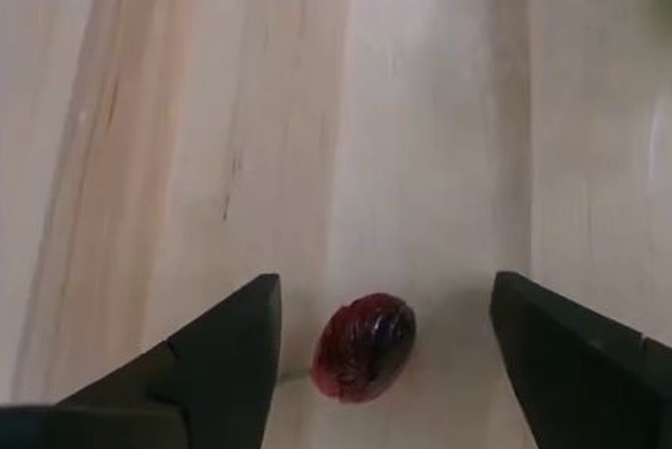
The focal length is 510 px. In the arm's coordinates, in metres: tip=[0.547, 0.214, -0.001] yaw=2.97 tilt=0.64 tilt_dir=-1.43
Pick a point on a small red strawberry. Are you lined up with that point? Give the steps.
Small red strawberry: at (364, 348)
Where the gripper would land if lowered vertically: (402, 297)
Error right in the picture ≈ -0.004 m
Error up in the picture ≈ -0.011 m
Picture right, in the arm's axes = (cos(yaw), sin(yaw)) = (cos(2.97), sin(2.97)) = (-0.985, 0.171)
Picture up, in the arm's axes = (-sin(yaw), cos(yaw)) = (-0.171, -0.985)
Move = error right · picture right + error up · picture up = -0.004 · (-0.985, 0.171) + (-0.011) · (-0.171, -0.985) = (0.006, 0.010) m
Goal = tip + move = (0.547, 0.214) + (0.006, 0.010) = (0.553, 0.224) m
Distance to move = √(0.006² + 0.010²) = 0.012 m
Lined up (within 0.02 m)? 0.012 < 0.02, so yes
